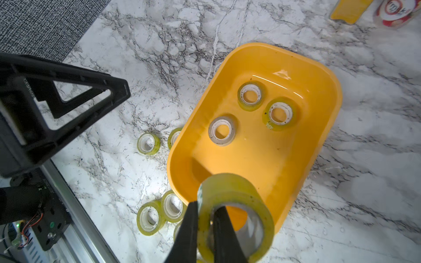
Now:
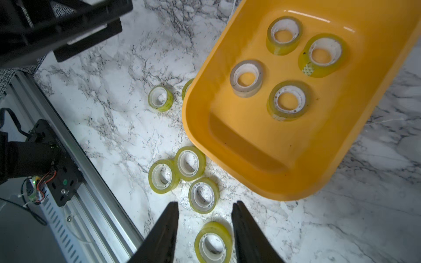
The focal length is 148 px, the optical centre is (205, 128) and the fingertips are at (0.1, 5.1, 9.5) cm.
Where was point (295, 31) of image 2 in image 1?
[259, 93]
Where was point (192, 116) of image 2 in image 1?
[176, 167]
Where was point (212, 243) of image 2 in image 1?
out of view
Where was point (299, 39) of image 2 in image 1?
[262, 101]
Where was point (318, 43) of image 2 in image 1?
[276, 105]
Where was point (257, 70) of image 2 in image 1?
[230, 125]
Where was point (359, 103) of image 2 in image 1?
[306, 154]
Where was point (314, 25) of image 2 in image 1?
[274, 89]
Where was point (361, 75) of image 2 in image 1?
[307, 134]
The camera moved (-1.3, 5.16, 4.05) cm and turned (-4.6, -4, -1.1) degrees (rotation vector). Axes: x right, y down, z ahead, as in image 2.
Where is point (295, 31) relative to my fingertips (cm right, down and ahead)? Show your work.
Same point in image 1: (259, 93)
Lens distortion: small
Without the rotation = (259, 93) rotated by (4.6, 4, 1.1) degrees = (273, 80)
Shift in y = 80 - 31 = 49 px
Pixels from centre = 80 - 128 = -48 px
Depth = (focal length * move down - pixels from centre * move ahead) / shift = (148 * 5.16 - (-48) * 4.05) / 49 = (763.68 - (-194.4)) / 49 = 958.08 / 49 = 19.6 cm
Right of the camera: about 12.0 cm
Down from the camera: about -12.1 cm
Offset = (right, down, depth) - fingertips = (12.0, -12.1, 19.6) - (0.1, 5.1, 9.5) = (11.9, -17.2, 10.1) cm
Would closing now pinch that exact spot? no
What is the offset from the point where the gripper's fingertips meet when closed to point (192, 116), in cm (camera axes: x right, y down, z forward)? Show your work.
Same point in image 1: (176, 167)
Lens distortion: small, but non-square pixels can throw off triangulation
Depth by eye: about 19.4 cm
Right of the camera = (x - centre x) * depth / focal length = (192 - 205) * 19.4 / 148 = -1.7 cm
Down from the camera = (y - centre y) * depth / focal length = (116 - 128) * 19.4 / 148 = -1.6 cm
Offset = (right, down, depth) - fingertips = (-1.7, -1.6, 19.4) - (0.1, 5.1, 9.5) = (-1.8, -6.7, 9.9) cm
Would closing now pinch that exact spot? no
